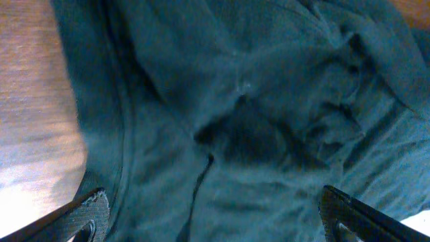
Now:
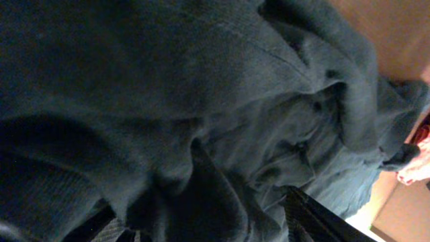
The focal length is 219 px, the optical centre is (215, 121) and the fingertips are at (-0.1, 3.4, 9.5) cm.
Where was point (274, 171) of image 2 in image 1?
[321, 128]
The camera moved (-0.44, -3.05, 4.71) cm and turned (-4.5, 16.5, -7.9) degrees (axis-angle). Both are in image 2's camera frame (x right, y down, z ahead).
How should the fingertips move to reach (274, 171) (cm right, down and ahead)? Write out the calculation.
In image 1: (321, 128)
Lens distortion: small
Without the rotation = (321, 128) rotated by (4.5, -16.5, 7.9) degrees = (250, 120)
Disparity in y = 120 - 171 = -51 px
Pixels from centre = 120 - 121 = -1 px
Depth = (focal length * move down - pixels from centre * move ahead) / disparity = (219 * (-3.05) - (-1) * 4.71) / (-51) = (-667.95 - (-4.71)) / (-51) = -663.24 / (-51) = 13.0 cm
Right of the camera = (x - centre x) * depth / focal length = (274 - 215) * 13.0 / 219 = 3.5 cm
Down from the camera = (y - centre y) * depth / focal length = (171 - 121) * 13.0 / 219 = 3.0 cm
From the fingertips = (right, down, depth) - fingertips = (3.5, 3.0, 13.0) - (-0.1, 3.4, 9.5) = (3.6, -0.4, 3.5) cm
If I closed now, would that point be between the fingertips? no
